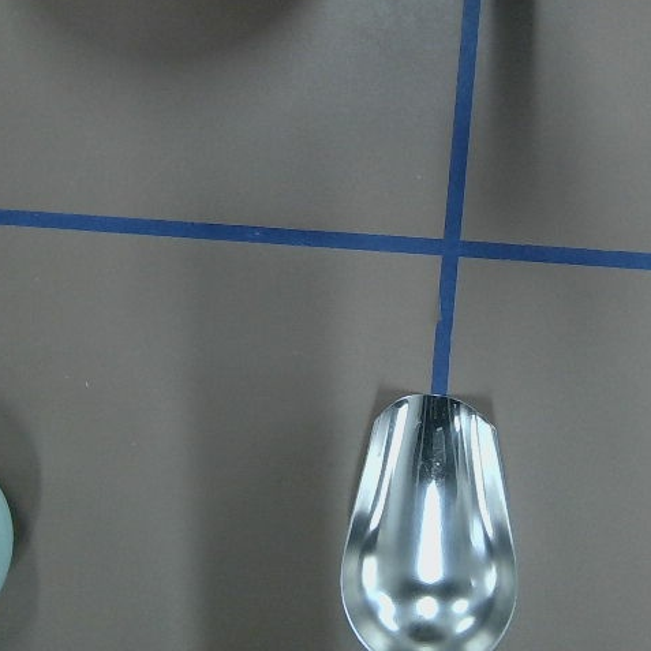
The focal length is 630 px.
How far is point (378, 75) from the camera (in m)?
0.379
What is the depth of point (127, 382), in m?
0.397
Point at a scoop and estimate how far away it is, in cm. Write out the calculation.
Position in the image: (429, 556)
Edges: (350, 522), (509, 522)
Size in the image = 509 - 350 = 159 px
Physical size ≈ 9.1 cm
Depth = focal length × physical size / size in the image = 630 × 9.1 / 159 = 36.1 cm
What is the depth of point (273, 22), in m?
0.383
